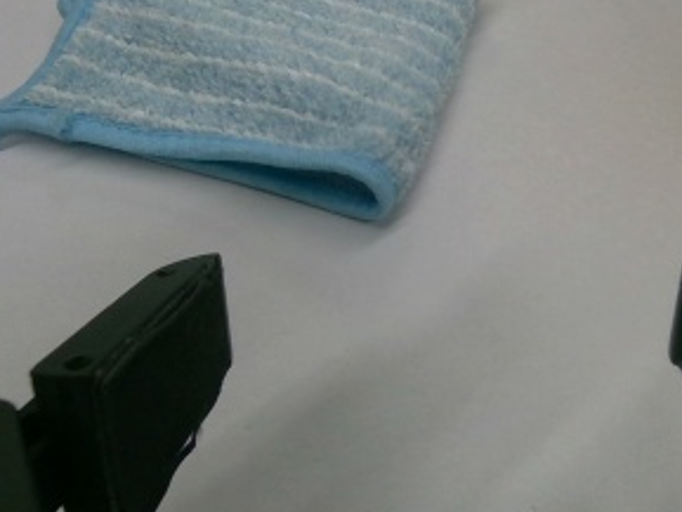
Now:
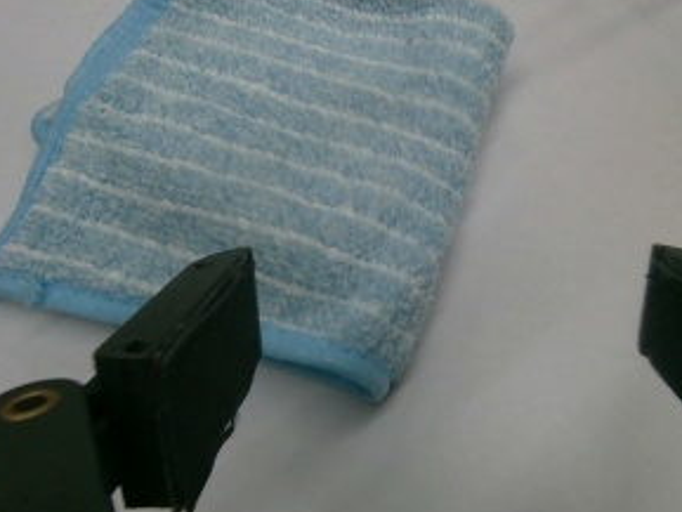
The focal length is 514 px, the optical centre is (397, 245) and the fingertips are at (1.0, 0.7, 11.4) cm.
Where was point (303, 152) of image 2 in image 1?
[312, 27]
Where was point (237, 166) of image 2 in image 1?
[254, 31]
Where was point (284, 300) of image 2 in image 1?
[299, 126]
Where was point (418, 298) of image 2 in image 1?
[418, 136]
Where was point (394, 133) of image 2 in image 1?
[393, 20]
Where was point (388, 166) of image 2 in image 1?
[388, 40]
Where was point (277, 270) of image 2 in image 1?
[293, 101]
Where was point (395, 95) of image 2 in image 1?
out of view
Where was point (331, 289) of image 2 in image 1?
[342, 117]
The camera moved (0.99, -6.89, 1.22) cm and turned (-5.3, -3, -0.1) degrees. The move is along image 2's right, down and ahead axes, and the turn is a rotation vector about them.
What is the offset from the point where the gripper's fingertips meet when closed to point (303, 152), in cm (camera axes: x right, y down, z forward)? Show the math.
In image 1: (312, 27)
Lens distortion: small
With the camera's turn undone = (312, 27) rotated by (5.3, 3, 0.1) degrees = (337, -30)
Parallax in y = -30 - 152 = -182 px
Pixels from centre = -30 - 245 = -275 px
Depth = (focal length · move down - pixels from centre · move ahead) / parallax = (514 · (-6.89) - (-275) · 1.22) / (-182) = (-3541.46 - (-335.5)) / (-182) = -3205.96 / (-182) = 17.6 cm
Right of the camera = (x - centre x) · depth / focal length = (303 - 397) · 17.6 / 514 = -3.2 cm
Down from the camera = (y - centre y) · depth / focal length = (152 - 245) · 17.6 / 514 = -3.2 cm
Offset = (right, down, depth) - fingertips = (-3.2, -3.2, 17.6) - (1.0, 0.7, 11.4) = (-4.2, -3.9, 6.2) cm
Would closing now pinch that exact spot? no
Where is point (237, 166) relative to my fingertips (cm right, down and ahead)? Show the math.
In image 1: (254, 31)
Lens distortion: small
With the camera's turn undone = (254, 31) rotated by (5.3, 3, 0.1) degrees = (277, -24)
Parallax in y = -24 - 166 = -190 px
Pixels from centre = -24 - 245 = -269 px
Depth = (focal length · move down - pixels from centre · move ahead) / parallax = (514 · (-6.89) - (-269) · 1.22) / (-190) = (-3541.46 - (-328.18)) / (-190) = -3213.28 / (-190) = 16.9 cm
Right of the camera = (x - centre x) · depth / focal length = (237 - 397) · 16.9 / 514 = -5.3 cm
Down from the camera = (y - centre y) · depth / focal length = (166 - 245) · 16.9 / 514 = -2.6 cm
Offset = (right, down, depth) - fingertips = (-5.3, -2.6, 16.9) - (1.0, 0.7, 11.4) = (-6.3, -3.3, 5.5) cm
Would closing now pinch that exact spot? no
